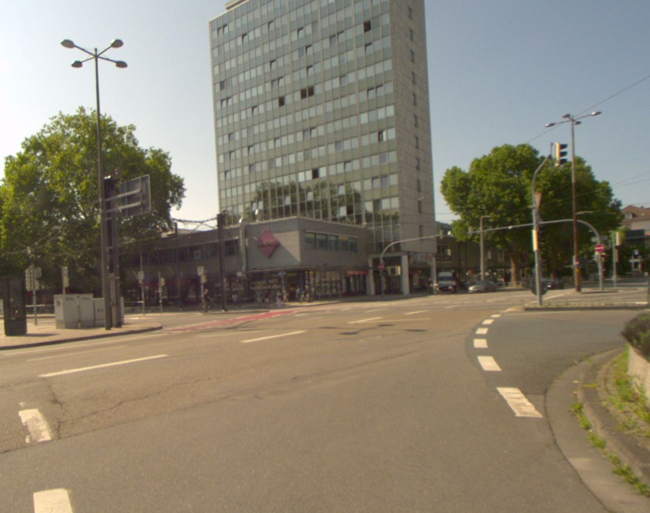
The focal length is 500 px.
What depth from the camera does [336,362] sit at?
10.7m

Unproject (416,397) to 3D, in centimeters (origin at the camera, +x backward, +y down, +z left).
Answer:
(-763, 205, -123)

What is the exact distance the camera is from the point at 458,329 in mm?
16816

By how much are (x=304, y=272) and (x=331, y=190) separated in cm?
1771

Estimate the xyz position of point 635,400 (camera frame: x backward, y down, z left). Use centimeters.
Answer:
(-674, 171, -346)

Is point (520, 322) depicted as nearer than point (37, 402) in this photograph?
No

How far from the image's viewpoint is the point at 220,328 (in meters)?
21.1

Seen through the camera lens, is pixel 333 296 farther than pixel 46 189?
Yes

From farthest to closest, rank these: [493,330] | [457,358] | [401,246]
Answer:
[401,246] → [493,330] → [457,358]

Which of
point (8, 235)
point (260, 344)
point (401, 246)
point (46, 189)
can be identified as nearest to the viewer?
point (260, 344)

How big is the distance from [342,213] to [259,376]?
59.7m

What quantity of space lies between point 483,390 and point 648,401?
2.70m

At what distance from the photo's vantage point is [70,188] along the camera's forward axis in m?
46.8

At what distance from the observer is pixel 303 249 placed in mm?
52082

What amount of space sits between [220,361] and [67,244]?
45.4m

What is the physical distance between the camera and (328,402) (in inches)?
280

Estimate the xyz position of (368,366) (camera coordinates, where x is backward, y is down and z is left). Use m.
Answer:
(-10.12, 2.17, -0.75)

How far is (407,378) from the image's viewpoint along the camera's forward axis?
8843 millimetres

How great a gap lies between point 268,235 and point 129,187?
32.9 meters

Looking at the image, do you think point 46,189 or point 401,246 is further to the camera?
point 401,246

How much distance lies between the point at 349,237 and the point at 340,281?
5232mm

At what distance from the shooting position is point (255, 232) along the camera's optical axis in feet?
177

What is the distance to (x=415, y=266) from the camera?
75.8m
